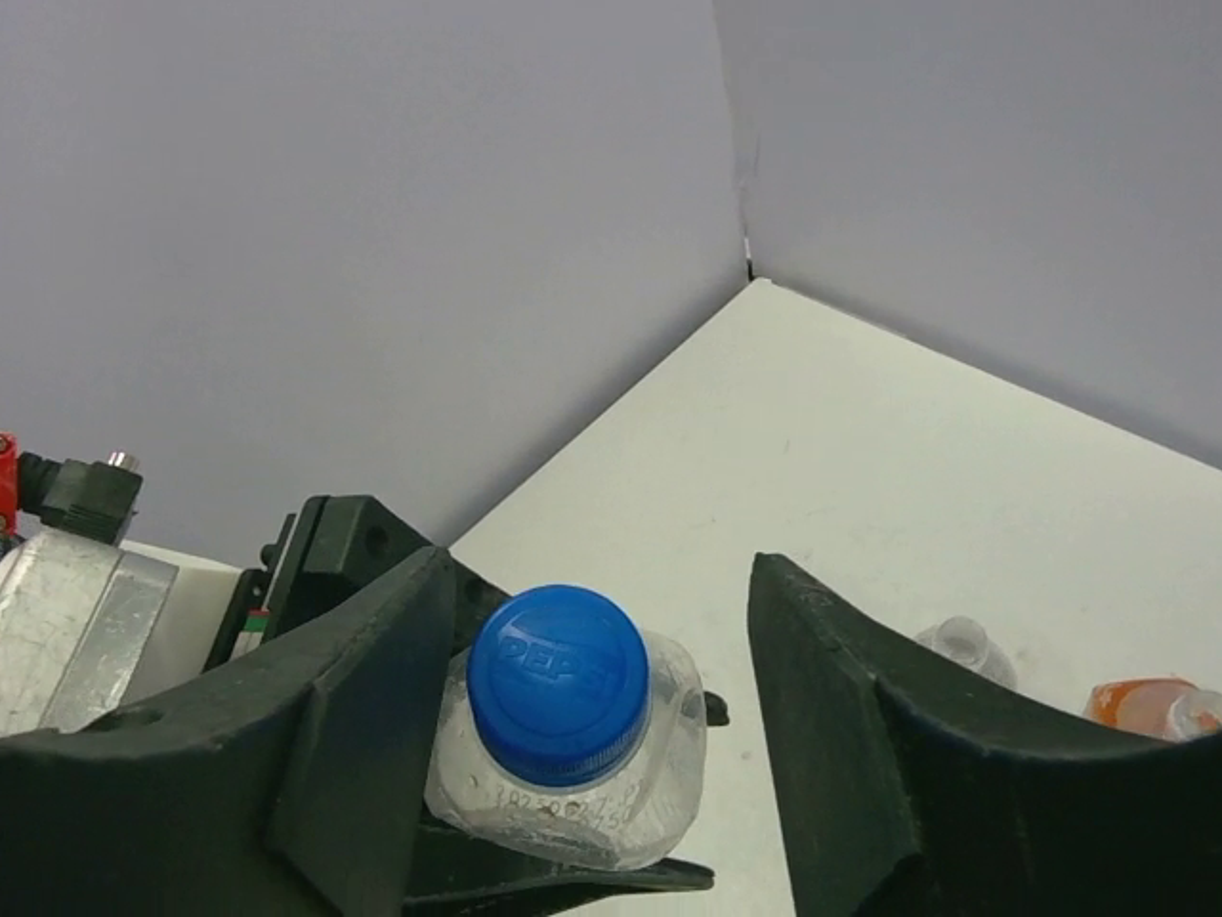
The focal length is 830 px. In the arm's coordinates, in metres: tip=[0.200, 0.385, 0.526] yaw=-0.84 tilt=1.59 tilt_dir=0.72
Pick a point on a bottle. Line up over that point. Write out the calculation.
Bottle: pixel (1158, 707)
Going straight down, the gripper lands: below the image
Gap right in the image ~ 0.230 m
Gap up in the image ~ 0.110 m
Image right, in the arm's axes = (cos(yaw), sin(yaw)) = (cos(-0.84), sin(-0.84)) = (0.667, -0.745)
Image up, in the arm's axes = (-sin(yaw), cos(yaw)) = (0.745, 0.667)
Move = gap right * image right + gap up * image up = 0.230 * (0.667, -0.745) + 0.110 * (0.745, 0.667) = (0.235, -0.098) m
New position = tip + move = (0.200, 0.385) + (0.235, -0.098) = (0.435, 0.287) m
Distance to move = sqrt(0.235**2 + (-0.098)**2) = 0.255 m
Already lined up (within 0.02 m)? 0.255 >= 0.02, so no
